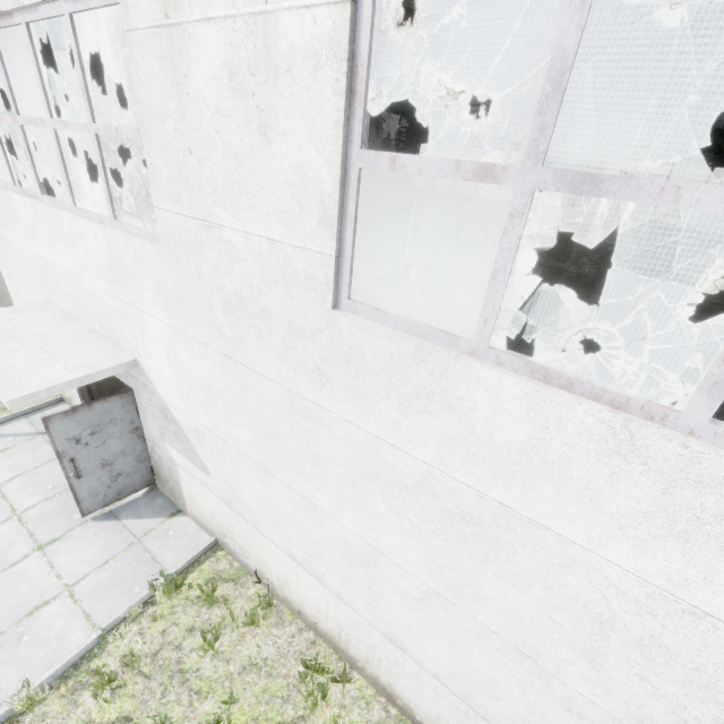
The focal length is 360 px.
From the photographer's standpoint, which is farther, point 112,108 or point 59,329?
point 112,108

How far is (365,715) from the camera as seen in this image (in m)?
4.46

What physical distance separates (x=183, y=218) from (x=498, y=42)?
9724mm

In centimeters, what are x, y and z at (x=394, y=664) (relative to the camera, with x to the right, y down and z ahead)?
(37, 351, 420)

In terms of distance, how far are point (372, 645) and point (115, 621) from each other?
11.7ft

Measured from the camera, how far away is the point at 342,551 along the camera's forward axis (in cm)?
399

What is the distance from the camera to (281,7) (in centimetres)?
220

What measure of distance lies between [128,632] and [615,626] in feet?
19.2

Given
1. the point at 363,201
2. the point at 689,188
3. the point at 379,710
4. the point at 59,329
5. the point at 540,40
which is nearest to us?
the point at 689,188

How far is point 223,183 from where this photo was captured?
3.03m

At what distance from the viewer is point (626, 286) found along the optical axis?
1487 centimetres

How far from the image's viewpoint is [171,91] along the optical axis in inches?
118

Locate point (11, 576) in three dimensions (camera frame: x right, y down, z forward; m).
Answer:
(-5.25, 3.22, 5.43)

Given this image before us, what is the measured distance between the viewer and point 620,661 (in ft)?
8.02

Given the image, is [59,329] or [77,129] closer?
[77,129]

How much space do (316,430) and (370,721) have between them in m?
3.89

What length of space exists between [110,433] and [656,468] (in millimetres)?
7060

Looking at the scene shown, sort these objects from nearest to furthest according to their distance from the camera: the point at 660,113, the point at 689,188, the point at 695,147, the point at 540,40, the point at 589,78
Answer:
the point at 689,188 → the point at 540,40 → the point at 589,78 → the point at 660,113 → the point at 695,147

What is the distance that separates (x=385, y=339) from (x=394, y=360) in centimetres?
16

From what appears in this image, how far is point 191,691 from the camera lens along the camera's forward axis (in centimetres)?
450

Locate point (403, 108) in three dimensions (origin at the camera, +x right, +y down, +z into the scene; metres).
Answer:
(1.85, -11.40, 16.25)

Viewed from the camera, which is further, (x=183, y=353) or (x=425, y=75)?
(x=425, y=75)

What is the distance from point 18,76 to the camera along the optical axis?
7180 mm
